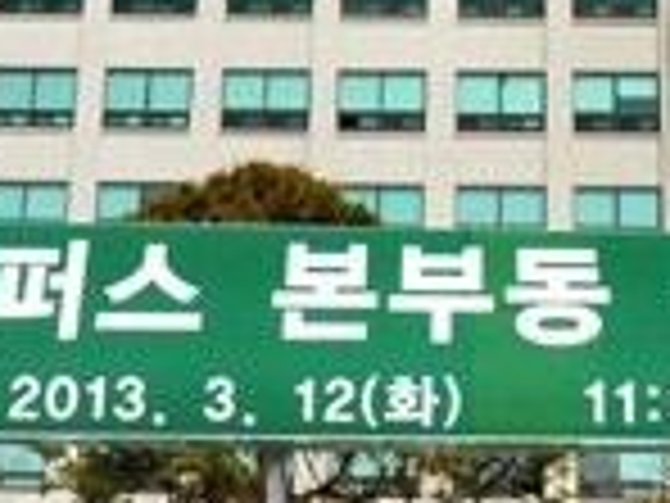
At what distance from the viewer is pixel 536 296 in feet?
32.0

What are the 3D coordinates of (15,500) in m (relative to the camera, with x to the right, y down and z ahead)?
(-6.38, 4.97, 33.61)

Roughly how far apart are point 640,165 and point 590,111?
1.57 m

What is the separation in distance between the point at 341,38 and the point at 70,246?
89.2 ft

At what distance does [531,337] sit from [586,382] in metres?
0.40

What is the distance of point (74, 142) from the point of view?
3591 cm

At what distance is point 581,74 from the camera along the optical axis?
36.2 metres

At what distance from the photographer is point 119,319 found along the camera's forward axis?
9.67 m

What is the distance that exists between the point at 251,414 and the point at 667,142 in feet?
89.9

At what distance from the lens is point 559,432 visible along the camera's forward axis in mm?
9433

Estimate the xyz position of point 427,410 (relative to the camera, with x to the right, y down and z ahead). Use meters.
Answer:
(0.52, 0.89, 9.54)

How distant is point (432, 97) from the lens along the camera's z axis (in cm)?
3613

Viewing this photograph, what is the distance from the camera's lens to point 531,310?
9728 mm

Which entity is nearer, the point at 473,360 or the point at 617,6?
the point at 473,360

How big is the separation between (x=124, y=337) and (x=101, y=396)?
1.23 ft

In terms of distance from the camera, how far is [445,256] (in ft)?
32.6

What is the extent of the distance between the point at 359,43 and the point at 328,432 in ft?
90.9

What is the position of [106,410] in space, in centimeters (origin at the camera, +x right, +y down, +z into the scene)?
(-129, 89, 946)

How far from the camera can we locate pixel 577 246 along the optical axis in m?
9.96
